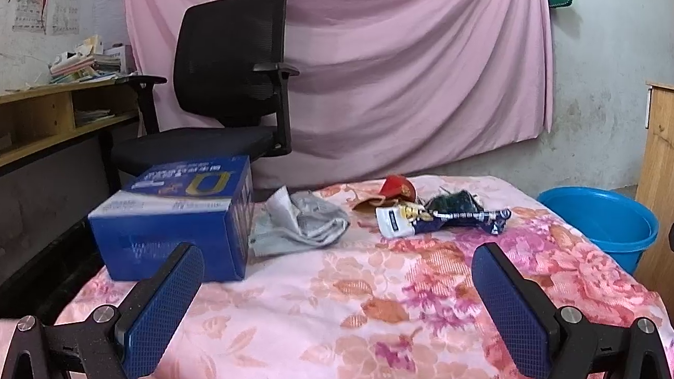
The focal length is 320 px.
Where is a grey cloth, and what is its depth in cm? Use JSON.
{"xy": [299, 222], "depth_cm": 31.7}
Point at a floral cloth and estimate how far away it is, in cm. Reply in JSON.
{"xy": [359, 358], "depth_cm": 16.5}
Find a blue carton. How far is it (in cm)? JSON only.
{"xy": [201, 203], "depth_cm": 25.9}
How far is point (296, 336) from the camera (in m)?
0.184
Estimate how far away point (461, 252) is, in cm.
28.1
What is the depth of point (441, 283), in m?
0.243
